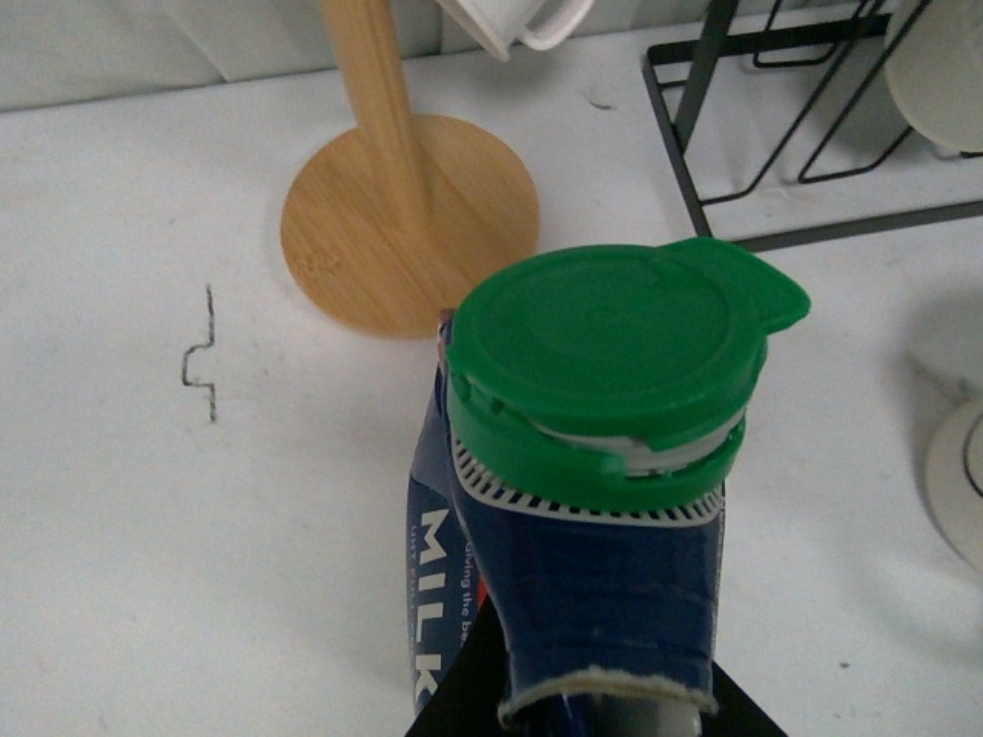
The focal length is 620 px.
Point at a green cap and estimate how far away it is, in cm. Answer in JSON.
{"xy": [592, 341], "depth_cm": 6.7}
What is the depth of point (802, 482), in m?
0.256
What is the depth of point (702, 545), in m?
0.063
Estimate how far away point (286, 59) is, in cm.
32.4
